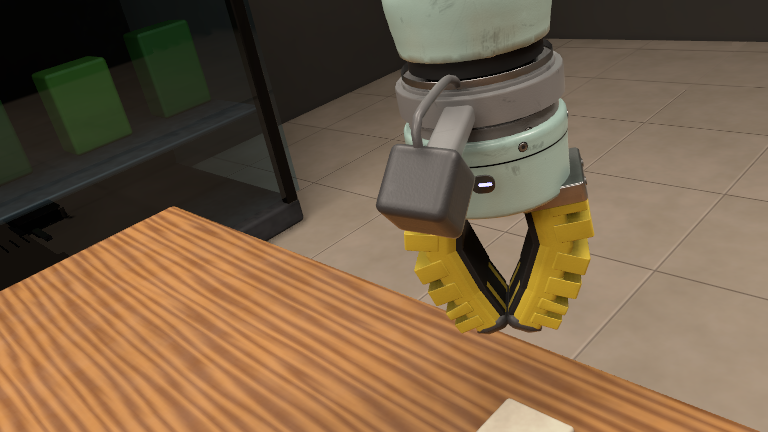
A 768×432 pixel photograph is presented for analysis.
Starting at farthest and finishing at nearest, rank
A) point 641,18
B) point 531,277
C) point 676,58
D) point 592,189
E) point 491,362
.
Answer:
point 641,18 → point 676,58 → point 592,189 → point 491,362 → point 531,277

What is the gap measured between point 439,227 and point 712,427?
1.535 feet

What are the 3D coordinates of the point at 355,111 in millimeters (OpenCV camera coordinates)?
(-189, -692, 4369)

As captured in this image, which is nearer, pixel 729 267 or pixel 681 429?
pixel 681 429

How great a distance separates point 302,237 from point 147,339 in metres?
2.057

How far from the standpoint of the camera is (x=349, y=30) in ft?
15.356

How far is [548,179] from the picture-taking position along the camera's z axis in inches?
10.53

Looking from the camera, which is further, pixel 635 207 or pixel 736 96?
pixel 736 96

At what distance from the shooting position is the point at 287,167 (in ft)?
9.464

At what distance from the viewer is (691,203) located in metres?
2.527

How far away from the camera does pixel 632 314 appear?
2018mm

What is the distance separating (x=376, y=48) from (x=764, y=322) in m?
3.577

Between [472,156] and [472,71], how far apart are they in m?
0.032

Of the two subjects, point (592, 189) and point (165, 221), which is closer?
point (165, 221)

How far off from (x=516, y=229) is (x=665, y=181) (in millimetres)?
677

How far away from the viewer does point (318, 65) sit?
4548mm

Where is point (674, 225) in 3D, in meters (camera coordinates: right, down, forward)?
(1.063, 0.035, 2.414)

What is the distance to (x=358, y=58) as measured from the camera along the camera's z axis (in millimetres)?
4791

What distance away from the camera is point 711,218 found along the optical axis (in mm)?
2408

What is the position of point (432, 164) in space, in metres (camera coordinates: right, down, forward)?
(0.015, -0.016, 0.204)

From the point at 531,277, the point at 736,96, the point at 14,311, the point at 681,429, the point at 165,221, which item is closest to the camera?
the point at 531,277

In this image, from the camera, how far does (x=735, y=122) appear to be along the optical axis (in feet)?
10.160

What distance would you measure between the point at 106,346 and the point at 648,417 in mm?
644
